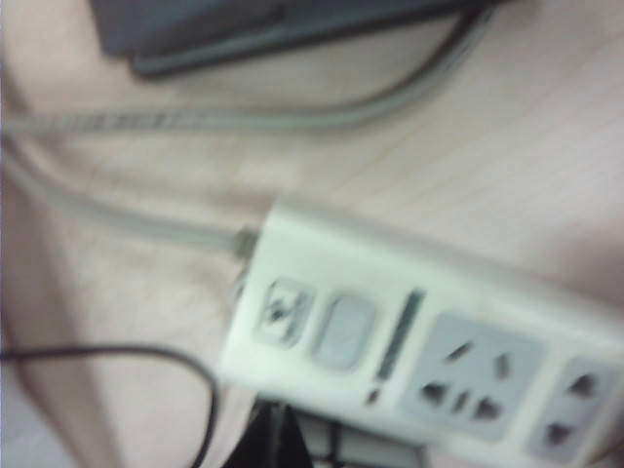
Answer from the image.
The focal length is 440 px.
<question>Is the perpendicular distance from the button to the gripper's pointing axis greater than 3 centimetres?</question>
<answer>No</answer>
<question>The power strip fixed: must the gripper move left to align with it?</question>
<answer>No</answer>
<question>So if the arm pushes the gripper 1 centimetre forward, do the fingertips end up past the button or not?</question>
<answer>No</answer>
